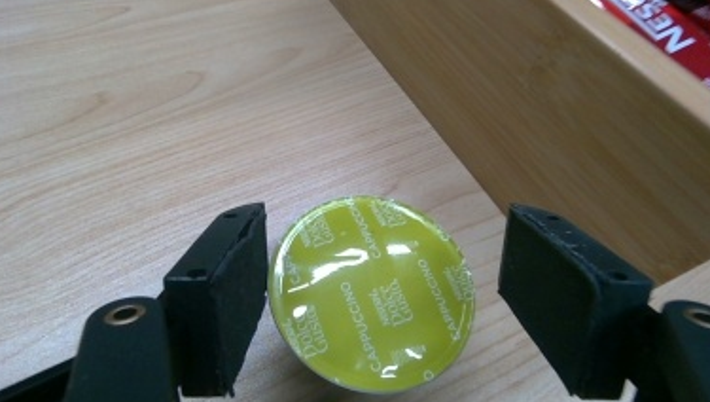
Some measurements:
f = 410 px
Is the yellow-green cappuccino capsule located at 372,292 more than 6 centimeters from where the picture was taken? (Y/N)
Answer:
Y
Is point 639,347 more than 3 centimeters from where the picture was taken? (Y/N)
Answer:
Y
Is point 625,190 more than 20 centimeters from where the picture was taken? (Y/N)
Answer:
N
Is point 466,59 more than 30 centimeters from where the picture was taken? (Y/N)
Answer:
N
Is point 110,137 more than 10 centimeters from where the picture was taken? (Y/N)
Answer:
Y
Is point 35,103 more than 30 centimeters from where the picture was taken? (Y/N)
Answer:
N
